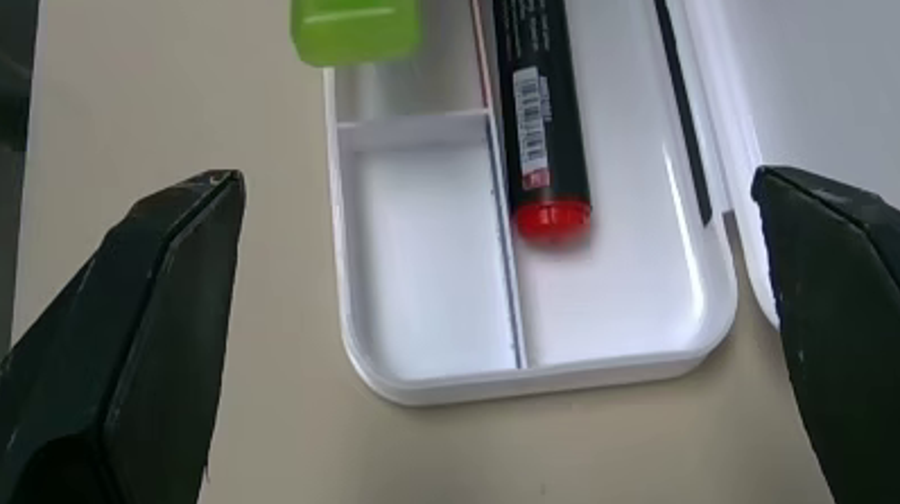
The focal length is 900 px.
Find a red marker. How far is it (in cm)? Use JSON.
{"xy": [532, 39], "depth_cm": 21.4}
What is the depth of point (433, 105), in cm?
22.3
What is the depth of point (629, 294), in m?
0.201
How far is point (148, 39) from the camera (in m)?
0.234
